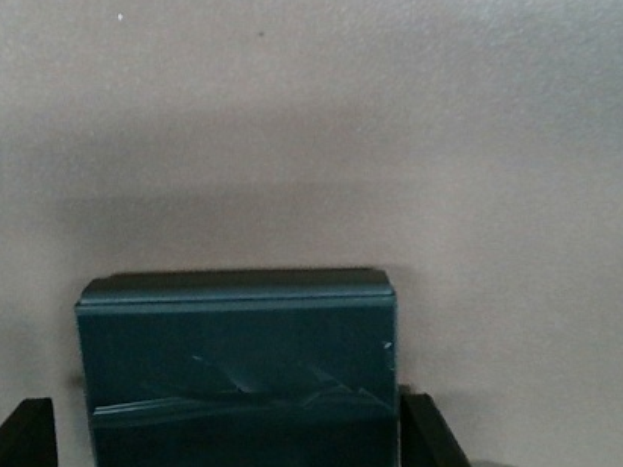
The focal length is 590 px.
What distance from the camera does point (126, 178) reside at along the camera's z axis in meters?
0.135

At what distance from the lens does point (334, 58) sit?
0.421ft

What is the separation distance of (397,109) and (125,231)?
0.070 metres

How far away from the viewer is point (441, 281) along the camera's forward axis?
143mm

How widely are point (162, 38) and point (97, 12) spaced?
1.6 cm

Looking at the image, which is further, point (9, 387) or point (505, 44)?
point (9, 387)

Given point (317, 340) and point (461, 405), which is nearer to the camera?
point (317, 340)

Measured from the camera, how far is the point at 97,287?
13.3cm

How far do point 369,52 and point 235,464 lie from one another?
9.7 cm

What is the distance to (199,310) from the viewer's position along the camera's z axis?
12.6 centimetres

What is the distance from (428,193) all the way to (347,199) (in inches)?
0.72

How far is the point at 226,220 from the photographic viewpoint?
13.8 cm

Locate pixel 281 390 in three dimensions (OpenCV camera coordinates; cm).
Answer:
(-0.7, 3.4, 13.1)

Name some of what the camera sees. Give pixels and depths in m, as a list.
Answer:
- dark phone (241,411): 0.132 m

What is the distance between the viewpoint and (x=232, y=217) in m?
0.138

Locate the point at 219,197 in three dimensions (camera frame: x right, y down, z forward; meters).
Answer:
(-0.022, -0.008, 0.136)

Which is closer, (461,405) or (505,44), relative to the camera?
(505,44)

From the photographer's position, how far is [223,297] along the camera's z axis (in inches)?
5.04
